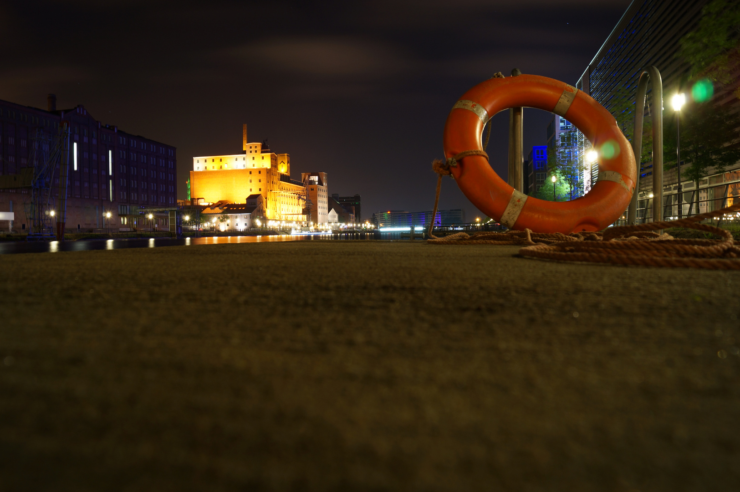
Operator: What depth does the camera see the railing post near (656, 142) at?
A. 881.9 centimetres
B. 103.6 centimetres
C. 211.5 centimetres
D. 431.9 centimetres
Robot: C
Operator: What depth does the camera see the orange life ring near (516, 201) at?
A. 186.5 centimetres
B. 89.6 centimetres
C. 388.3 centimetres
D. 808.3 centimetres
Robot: A
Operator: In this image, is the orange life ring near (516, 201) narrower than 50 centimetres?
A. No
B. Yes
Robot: A
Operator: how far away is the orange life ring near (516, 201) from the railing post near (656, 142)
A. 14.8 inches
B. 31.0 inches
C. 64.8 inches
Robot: B
